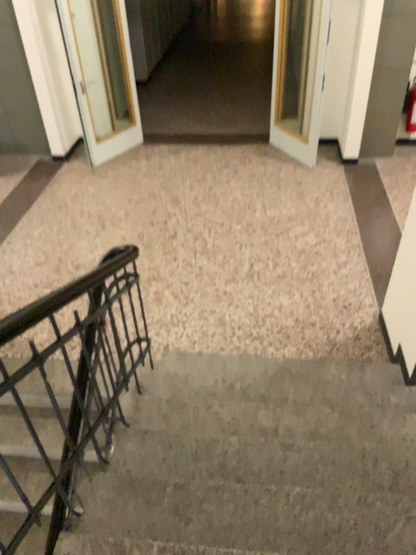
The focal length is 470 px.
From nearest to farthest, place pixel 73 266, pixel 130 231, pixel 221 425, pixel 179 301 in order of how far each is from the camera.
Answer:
pixel 221 425 → pixel 179 301 → pixel 73 266 → pixel 130 231

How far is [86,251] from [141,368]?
6.04 ft

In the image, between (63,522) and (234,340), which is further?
(234,340)

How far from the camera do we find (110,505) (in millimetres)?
1805

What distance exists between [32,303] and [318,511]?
4.45ft

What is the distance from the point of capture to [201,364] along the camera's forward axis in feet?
10.2

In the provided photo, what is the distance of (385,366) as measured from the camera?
3.04 m

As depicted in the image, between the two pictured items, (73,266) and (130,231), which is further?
(130,231)

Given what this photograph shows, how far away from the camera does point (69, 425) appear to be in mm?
2260

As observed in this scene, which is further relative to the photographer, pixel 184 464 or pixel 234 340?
pixel 234 340

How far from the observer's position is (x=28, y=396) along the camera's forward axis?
328 centimetres

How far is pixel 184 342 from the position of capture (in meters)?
3.47

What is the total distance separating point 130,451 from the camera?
217cm

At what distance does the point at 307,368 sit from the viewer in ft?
9.96

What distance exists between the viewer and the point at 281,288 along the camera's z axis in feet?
13.0

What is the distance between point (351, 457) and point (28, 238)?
3733 mm

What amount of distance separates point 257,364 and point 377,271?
5.32 feet

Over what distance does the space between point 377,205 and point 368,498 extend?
372cm

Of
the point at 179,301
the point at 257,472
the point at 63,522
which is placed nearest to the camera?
the point at 63,522

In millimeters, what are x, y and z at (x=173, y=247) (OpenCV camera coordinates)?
(-325, -235, 4504)

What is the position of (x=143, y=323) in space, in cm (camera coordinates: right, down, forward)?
(-34, 28, 250)

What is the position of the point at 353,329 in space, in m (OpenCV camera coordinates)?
(1.11, 0.44, 3.54)

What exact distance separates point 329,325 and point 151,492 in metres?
2.12
